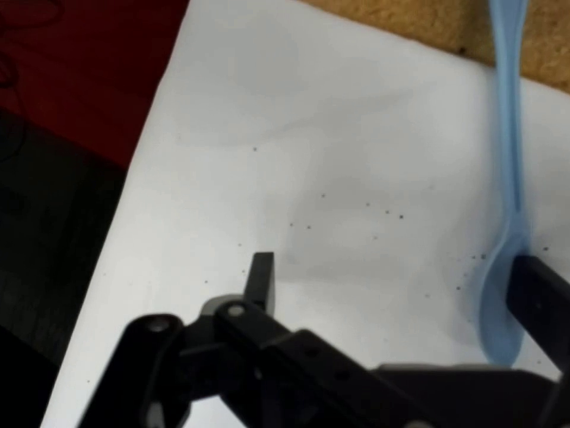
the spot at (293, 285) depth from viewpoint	17.4 centimetres.
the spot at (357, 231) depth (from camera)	16.5 centimetres.
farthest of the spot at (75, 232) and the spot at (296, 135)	The spot at (75, 232).
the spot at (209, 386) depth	11.6 centimetres.
